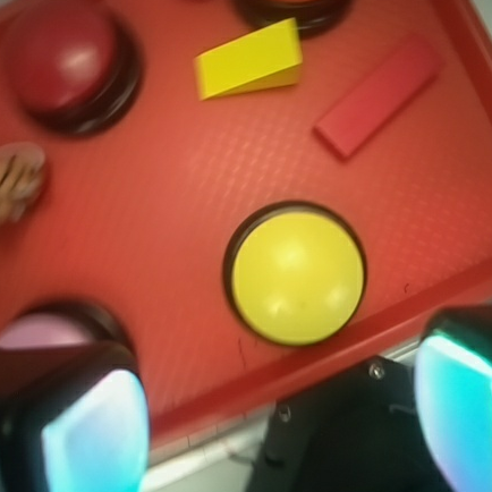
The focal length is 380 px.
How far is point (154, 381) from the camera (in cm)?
23.8
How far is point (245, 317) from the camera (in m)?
0.21
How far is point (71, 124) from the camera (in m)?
0.24
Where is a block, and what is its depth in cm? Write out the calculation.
Position in the image: (376, 96)
Opposite edges: (364, 81), (395, 114)
Size in the image = √((395 − 364)² + (114 − 81)²) = 45 px
Physical size ≈ 2.9 cm
Depth = focal length × physical size / size in the image = 380 × 2.9 / 45 = 24.5 cm
